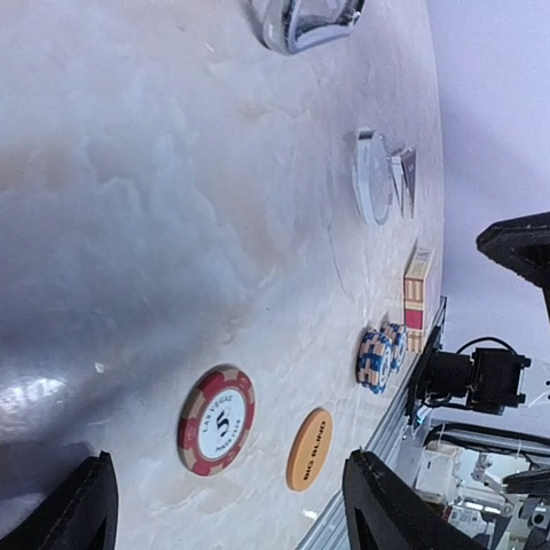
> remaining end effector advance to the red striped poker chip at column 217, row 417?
3.6 cm.
